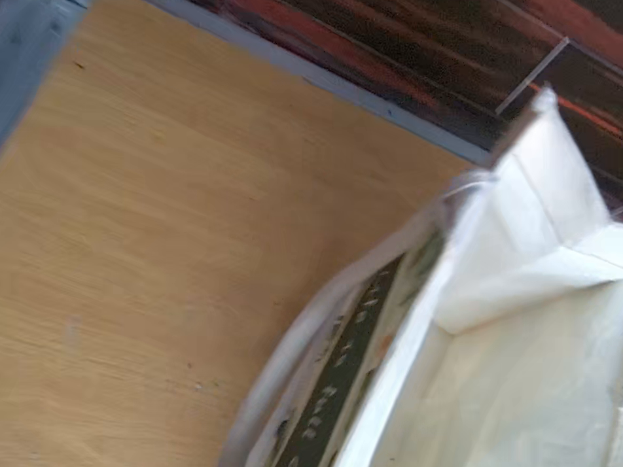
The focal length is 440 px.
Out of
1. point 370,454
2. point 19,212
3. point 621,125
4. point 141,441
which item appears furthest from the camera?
point 621,125

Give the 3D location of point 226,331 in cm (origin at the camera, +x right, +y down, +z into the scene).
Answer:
(-7.1, 8.1, 38.4)

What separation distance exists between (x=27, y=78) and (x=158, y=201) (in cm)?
14.9

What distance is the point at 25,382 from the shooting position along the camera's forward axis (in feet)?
1.117

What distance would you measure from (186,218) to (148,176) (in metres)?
0.048

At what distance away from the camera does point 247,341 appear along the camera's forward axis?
385 millimetres

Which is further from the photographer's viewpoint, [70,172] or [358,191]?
[358,191]

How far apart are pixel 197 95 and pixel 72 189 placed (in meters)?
0.140

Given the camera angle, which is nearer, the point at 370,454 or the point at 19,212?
the point at 370,454

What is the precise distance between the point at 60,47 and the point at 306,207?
0.254 m

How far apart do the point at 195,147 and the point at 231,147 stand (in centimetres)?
3.3

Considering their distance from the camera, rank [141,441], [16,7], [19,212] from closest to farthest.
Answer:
[141,441], [19,212], [16,7]

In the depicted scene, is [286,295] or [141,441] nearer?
[141,441]

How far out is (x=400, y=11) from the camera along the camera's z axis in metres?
0.410

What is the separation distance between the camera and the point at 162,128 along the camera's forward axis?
439mm

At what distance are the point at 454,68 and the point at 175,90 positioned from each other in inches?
10.59

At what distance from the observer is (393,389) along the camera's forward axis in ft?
0.390

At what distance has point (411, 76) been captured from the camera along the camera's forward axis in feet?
1.524

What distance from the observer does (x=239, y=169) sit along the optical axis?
44.2 cm

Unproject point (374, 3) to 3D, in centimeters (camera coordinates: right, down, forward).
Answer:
(5.9, -18.8, 41.3)

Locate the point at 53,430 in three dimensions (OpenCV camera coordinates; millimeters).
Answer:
(-186, 137, 333)

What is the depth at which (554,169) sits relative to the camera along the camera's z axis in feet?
0.606

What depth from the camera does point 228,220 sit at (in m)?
0.421
